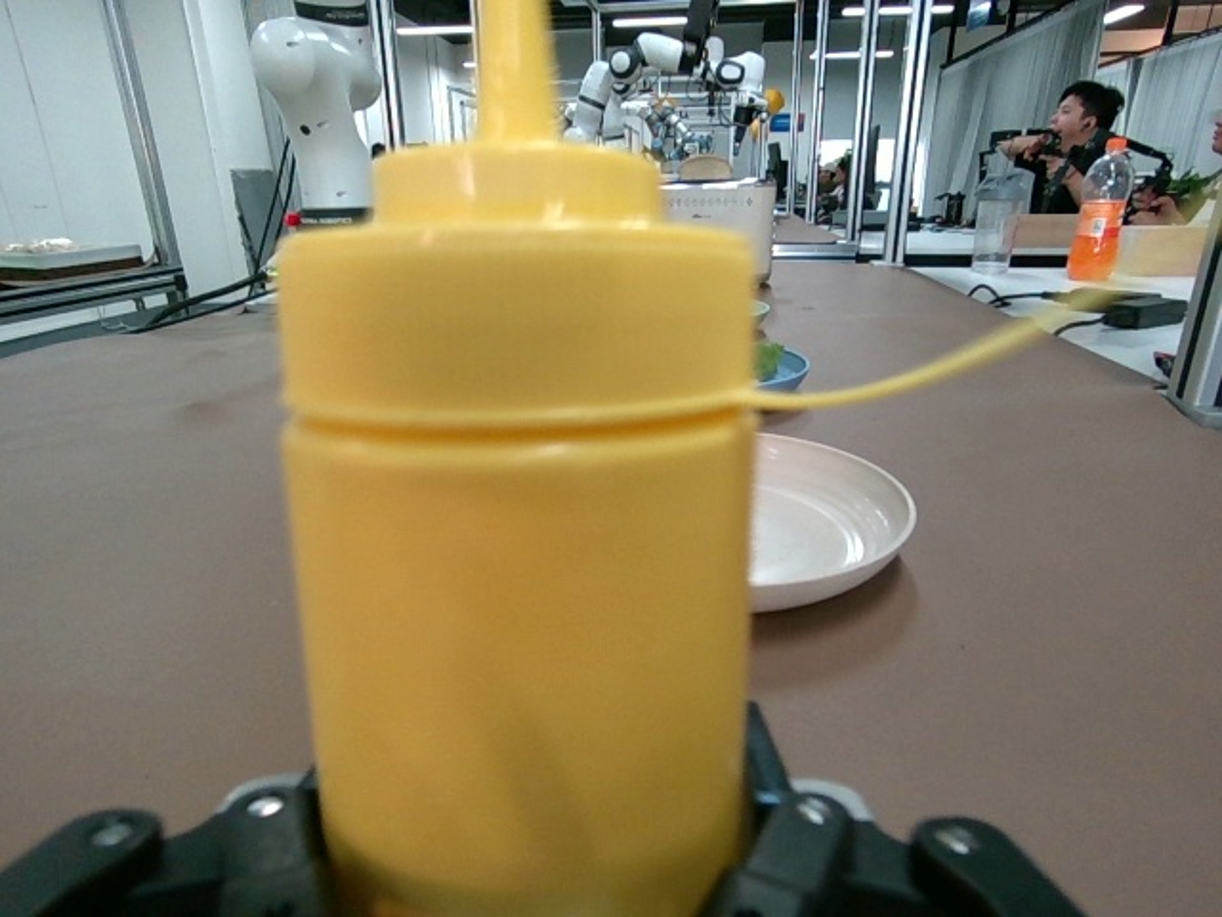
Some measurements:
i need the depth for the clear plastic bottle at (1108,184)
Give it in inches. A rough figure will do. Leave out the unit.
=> 57
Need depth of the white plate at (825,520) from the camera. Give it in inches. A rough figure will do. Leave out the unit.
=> 15
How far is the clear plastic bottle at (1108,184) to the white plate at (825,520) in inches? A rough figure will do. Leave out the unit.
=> 59
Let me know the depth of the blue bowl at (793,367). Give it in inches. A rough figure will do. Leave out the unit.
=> 26
